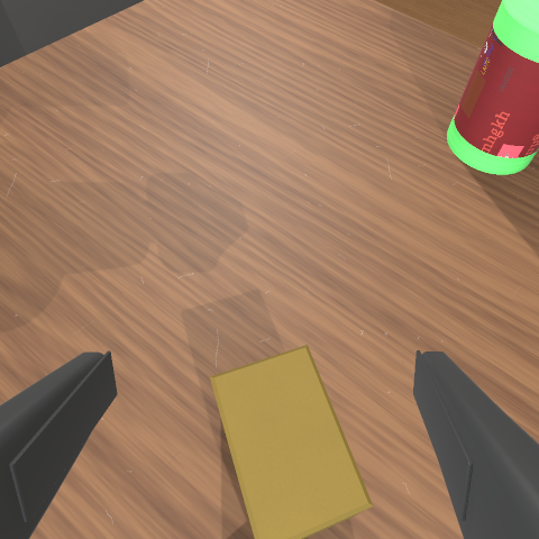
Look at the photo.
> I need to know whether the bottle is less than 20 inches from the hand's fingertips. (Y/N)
Y
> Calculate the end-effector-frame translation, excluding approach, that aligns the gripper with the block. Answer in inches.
It needs 0.1 inches right and 2.1 inches down.
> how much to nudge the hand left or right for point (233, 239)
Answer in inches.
Estimate: 1.3 inches left.
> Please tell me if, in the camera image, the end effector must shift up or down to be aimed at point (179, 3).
Up, in the image.
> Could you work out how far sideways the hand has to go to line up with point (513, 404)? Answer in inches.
Just about 4.3 inches right.
